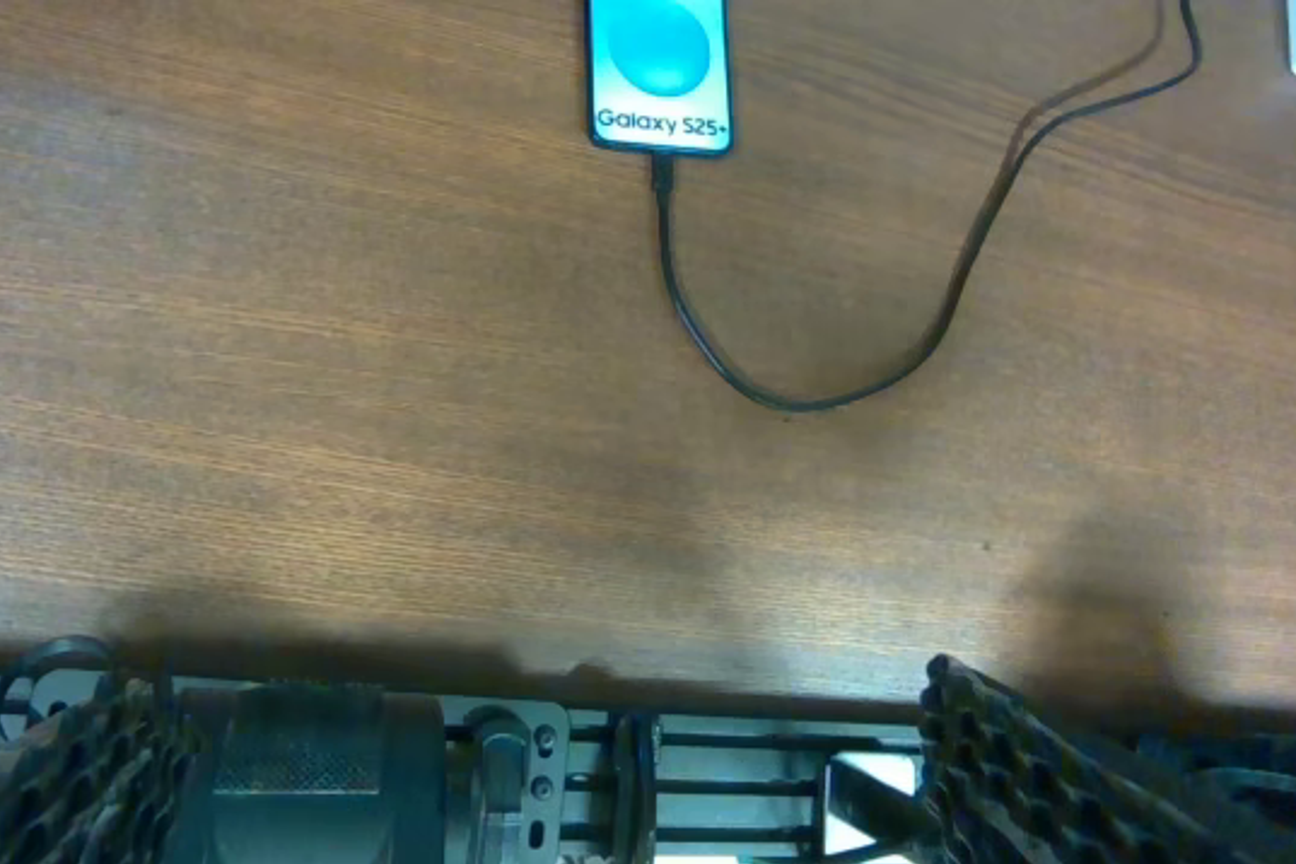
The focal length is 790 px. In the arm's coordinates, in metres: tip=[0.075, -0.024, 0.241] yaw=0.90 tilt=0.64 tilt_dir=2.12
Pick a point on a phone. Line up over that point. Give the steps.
Phone: at (660, 44)
Spot straight below the gripper: (408, 591)
Gap right in the picture ≈ 0.113 m
Gap up in the picture ≈ 0.274 m
Picture right, in the arm's axes = (cos(yaw), sin(yaw)) = (cos(0.90), sin(0.90)) = (0.622, 0.783)
Picture up, in the arm's axes = (-sin(yaw), cos(yaw)) = (-0.783, 0.622)
Move = gap right · picture right + gap up · picture up = 0.113 · (0.622, 0.783) + 0.274 · (-0.783, 0.622) = (-0.144, 0.259) m
Target = tip + move = (0.075, -0.024) + (-0.144, 0.259) = (-0.069, 0.235) m
Length of the move = √((-0.144)² + 0.259²) = 0.296 m
Lined up to begin with (within 0.02 m)? 0.296 ≥ 0.02, so no
